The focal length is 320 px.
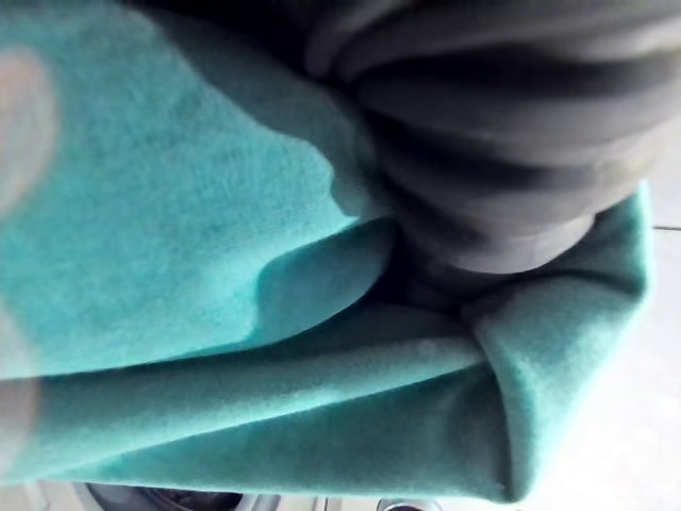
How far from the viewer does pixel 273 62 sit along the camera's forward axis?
6.2 cm

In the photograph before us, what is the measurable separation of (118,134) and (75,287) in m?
0.030

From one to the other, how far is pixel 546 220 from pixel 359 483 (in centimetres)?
7.0

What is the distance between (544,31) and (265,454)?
0.310 ft

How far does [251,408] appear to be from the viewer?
68 mm

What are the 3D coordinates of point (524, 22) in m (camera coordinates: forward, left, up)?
(0.044, -0.024, 0.034)

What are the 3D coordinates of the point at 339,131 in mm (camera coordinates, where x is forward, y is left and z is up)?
(65, 2, 28)

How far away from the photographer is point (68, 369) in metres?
0.065

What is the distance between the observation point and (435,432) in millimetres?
74

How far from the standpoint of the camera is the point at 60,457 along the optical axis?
0.066m

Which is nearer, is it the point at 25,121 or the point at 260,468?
the point at 25,121

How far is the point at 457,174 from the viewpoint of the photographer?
0.204 ft

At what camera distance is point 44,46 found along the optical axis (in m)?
0.048

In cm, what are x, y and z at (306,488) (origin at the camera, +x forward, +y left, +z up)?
(7.5, 1.0, -5.2)

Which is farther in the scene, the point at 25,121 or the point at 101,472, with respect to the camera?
the point at 101,472

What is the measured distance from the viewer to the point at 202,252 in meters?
0.065

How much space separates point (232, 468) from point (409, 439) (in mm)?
42

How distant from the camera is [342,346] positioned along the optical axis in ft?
0.230

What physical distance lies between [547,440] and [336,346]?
0.161ft
